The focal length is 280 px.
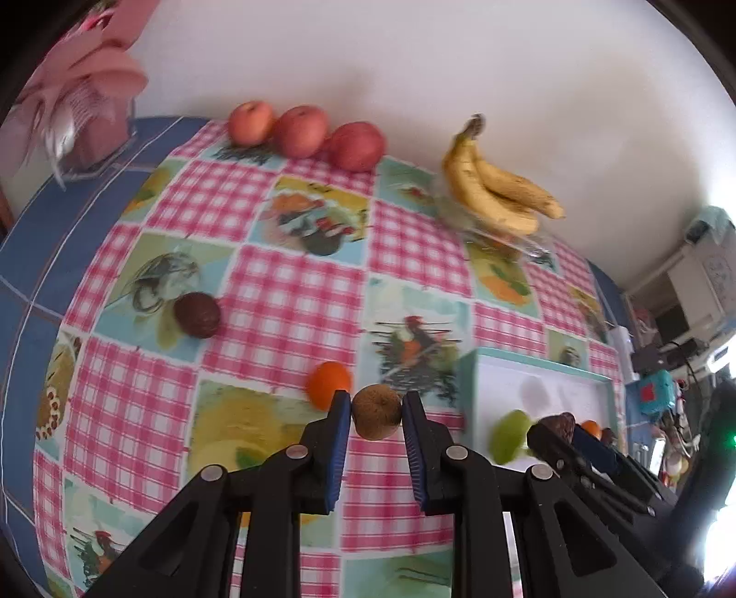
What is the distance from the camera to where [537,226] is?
1.143 ft

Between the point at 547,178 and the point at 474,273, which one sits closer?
the point at 474,273

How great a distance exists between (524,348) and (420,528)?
23.0cm

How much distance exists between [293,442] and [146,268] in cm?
20.5

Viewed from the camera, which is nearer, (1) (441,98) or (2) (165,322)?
(2) (165,322)

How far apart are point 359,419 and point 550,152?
503 millimetres

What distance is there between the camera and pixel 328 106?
1.077 feet

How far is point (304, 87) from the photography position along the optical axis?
0.981ft

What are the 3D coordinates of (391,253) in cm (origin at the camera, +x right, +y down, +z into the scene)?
(2.0, -7.4, 29.1)

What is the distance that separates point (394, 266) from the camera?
0.285 meters

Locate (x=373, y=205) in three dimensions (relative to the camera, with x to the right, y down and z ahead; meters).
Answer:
(0.001, -0.143, 0.321)

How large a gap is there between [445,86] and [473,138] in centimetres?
11.3

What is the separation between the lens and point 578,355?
0.339 metres

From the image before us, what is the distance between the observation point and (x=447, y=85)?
0.939 ft

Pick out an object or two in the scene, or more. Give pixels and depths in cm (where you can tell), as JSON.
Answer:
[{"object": "dark wrinkled round fruit", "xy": [197, 314], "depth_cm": 17.6}, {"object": "orange", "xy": [328, 384]}, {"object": "pink package", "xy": [88, 106]}, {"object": "checked tablecloth", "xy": [295, 295], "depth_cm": 23.8}, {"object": "small round brown fruit", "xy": [376, 417], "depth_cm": 11.1}]

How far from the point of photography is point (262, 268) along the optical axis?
0.780 ft

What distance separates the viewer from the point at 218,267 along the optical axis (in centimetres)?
22.4

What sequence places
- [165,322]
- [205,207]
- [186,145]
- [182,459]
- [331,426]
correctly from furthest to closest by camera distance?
1. [186,145]
2. [205,207]
3. [165,322]
4. [182,459]
5. [331,426]
